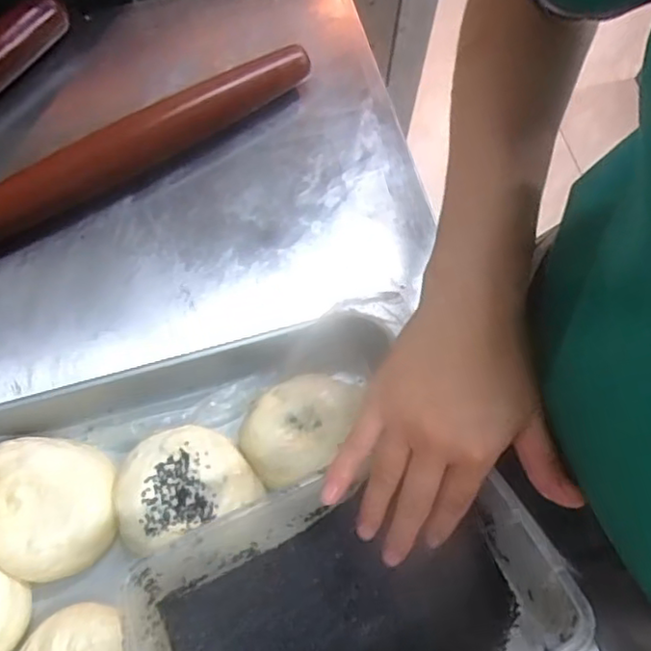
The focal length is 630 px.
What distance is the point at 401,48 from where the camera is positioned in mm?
891

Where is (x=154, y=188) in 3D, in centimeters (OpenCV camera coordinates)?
(-14.7, -11.8, 54.6)

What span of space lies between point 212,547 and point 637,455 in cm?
21.9

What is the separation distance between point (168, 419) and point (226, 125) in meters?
0.26

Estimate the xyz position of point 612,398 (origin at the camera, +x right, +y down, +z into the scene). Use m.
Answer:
(0.121, 0.031, 0.266)

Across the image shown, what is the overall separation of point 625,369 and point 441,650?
0.19 metres

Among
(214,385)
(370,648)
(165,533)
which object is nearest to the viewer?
(370,648)

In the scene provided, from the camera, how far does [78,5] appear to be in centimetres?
61.8

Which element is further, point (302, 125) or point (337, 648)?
point (302, 125)

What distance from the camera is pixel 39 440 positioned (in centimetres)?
43.1

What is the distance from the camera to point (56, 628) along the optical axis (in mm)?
396

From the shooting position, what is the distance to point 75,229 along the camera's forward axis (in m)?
0.53

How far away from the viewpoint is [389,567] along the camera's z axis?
0.37 meters

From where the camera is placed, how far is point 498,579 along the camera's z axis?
0.36 meters

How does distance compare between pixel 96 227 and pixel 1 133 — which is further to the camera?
pixel 1 133

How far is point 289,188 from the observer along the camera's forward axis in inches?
21.42

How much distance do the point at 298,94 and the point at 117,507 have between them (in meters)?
0.38

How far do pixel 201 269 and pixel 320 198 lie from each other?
0.12 m

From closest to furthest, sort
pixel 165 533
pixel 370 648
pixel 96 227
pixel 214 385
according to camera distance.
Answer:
pixel 370 648, pixel 165 533, pixel 214 385, pixel 96 227

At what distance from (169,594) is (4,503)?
0.454ft

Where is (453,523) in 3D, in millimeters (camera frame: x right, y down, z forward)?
(73, 113, 357)

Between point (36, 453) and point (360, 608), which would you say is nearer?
point (360, 608)

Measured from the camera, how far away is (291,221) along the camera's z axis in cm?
53.1
